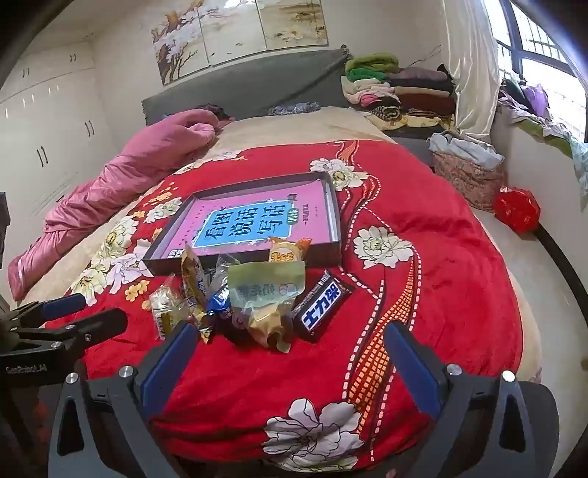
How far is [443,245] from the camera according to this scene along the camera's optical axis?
27.1 centimetres

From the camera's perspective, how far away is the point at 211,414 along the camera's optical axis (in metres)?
0.175

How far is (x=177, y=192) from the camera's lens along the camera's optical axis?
0.569m

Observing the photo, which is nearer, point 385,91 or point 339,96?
point 385,91

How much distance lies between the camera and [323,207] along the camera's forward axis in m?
0.371

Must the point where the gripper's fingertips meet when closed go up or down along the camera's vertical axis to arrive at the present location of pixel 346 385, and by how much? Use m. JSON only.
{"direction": "down", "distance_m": 0.077}

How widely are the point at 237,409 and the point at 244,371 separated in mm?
41

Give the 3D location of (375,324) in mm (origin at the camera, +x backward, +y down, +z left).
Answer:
(-210, 67, -84)

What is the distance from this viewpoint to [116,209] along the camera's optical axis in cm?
66.1

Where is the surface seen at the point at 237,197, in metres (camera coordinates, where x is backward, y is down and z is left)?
(-0.464, -0.129, 0.116)

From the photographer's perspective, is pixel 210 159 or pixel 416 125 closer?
pixel 210 159

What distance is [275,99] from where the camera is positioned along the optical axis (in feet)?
5.632

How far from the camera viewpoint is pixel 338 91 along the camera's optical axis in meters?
1.628

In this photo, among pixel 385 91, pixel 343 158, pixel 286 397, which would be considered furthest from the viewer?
pixel 385 91

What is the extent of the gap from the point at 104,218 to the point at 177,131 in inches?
18.64

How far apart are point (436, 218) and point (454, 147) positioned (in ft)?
4.077

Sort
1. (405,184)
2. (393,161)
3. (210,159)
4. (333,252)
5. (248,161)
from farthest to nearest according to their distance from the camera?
(210,159) > (248,161) > (393,161) > (405,184) > (333,252)

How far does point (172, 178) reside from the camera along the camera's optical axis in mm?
666

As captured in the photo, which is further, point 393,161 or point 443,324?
point 393,161

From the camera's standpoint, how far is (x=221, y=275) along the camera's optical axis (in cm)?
25.4

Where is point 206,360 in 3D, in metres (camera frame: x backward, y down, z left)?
(-0.213, 0.112, 0.092)

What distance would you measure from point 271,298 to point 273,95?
2.140 m

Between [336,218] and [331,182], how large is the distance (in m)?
0.107

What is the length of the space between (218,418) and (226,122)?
2.178 metres

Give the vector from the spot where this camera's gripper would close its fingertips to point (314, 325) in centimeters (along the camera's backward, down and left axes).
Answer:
(-8.4, 3.0, -2.1)

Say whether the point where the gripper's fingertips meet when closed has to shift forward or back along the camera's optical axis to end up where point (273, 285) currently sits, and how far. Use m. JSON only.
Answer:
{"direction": "forward", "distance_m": 0.096}

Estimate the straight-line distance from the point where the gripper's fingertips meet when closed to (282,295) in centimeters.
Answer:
9.8
